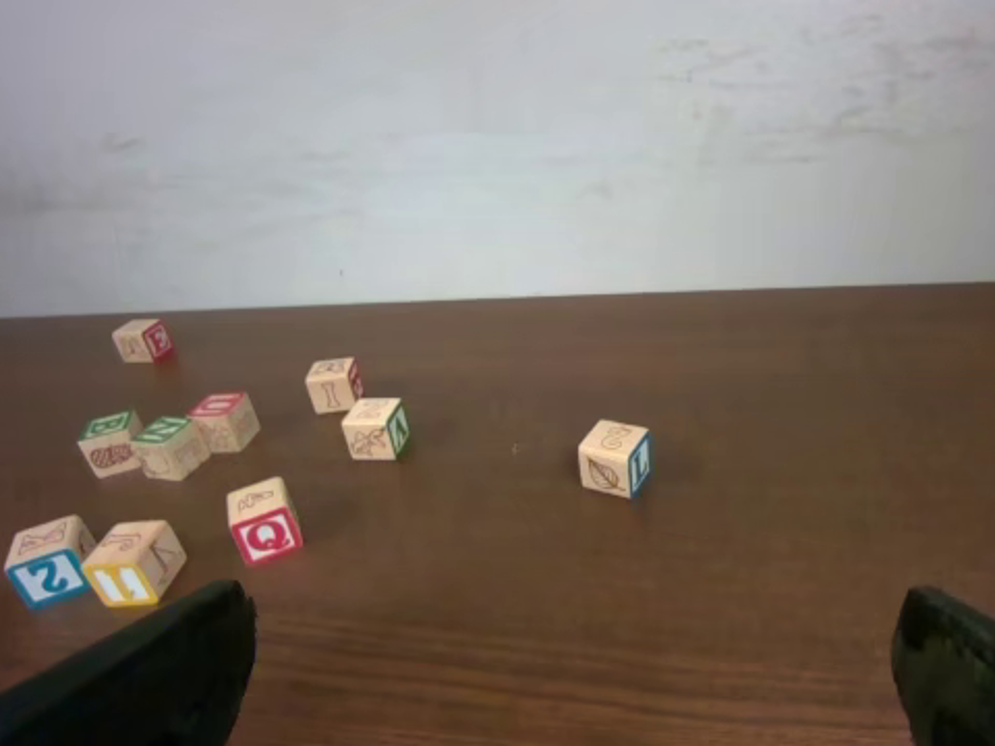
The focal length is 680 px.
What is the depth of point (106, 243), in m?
0.687
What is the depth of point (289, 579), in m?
0.348
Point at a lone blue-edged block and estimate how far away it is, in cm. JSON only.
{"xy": [624, 456], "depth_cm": 36.4}
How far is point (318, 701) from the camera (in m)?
0.284
